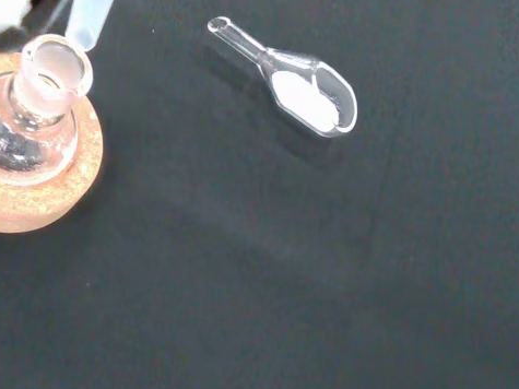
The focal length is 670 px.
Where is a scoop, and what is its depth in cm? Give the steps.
Pixel: (308, 89)
Edge pixels: (213, 20), (354, 123)
Size in the image = √((354 − 213)² + (123 − 20)²) = 175 px
True size ≈ 10.8 cm
Depth = focal length × true size ÷ size in the image = 670 × 10.8 ÷ 175 = 41.3 cm
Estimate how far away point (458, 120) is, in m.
0.484
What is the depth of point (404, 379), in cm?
41.1
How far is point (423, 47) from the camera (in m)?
0.483
